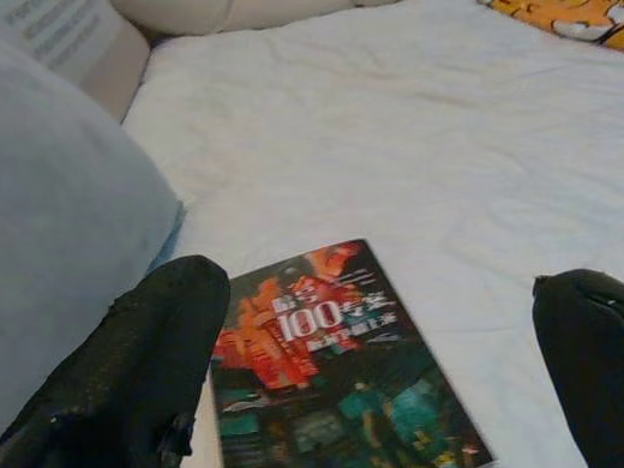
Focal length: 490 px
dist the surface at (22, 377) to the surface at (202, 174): 36.9 cm
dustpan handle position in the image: dustpan handle not found
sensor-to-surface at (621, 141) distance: 52.2 cm
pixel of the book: (340, 394)
